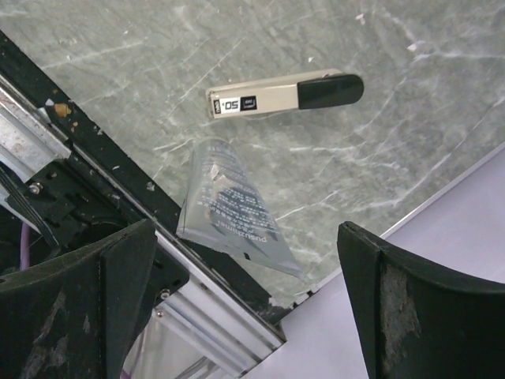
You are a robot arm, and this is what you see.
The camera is 33.2 cm above the table.
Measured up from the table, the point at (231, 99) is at 3.7 cm.
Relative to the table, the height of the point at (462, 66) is 0.0 cm.
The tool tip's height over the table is 20.2 cm.
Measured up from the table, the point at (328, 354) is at 5.6 cm.
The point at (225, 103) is 3.6 cm above the table.
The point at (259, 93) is 4.3 cm above the table.
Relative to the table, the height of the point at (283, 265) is 19.3 cm.
